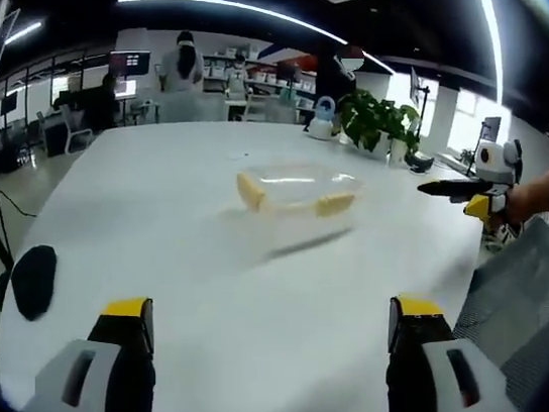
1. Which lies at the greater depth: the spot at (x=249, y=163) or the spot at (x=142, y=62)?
The spot at (x=142, y=62) is farther.
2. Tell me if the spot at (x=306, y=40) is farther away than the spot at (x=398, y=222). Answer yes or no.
yes
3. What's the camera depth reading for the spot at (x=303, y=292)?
Maybe 8.3 inches.
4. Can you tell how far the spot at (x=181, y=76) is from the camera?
74.6 inches.
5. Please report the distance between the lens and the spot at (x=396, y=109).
28.2 inches from the camera.
